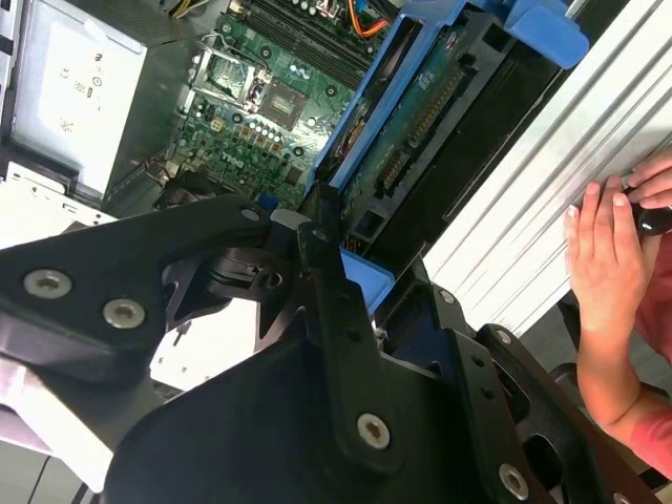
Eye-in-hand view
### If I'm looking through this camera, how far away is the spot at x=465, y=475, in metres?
Approximately 0.07 metres

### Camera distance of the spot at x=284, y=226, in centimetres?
Approximately 12 centimetres

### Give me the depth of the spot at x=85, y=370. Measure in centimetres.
Approximately 6 centimetres

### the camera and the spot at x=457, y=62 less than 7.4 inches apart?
Yes

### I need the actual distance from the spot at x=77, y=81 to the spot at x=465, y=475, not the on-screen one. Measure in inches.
Approximately 14 inches

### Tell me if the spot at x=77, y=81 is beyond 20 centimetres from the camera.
Yes

